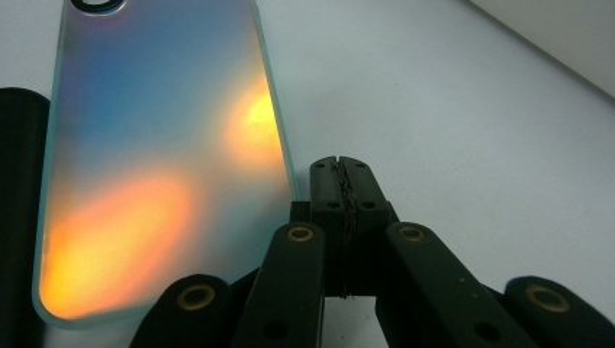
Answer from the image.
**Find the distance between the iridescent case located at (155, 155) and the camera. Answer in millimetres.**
108 mm

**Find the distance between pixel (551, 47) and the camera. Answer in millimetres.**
150 mm

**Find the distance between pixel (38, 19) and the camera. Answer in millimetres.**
126 mm

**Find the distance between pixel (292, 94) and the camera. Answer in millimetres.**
127 mm

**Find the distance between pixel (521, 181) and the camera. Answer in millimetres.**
125 mm

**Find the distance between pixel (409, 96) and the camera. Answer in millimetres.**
135 mm

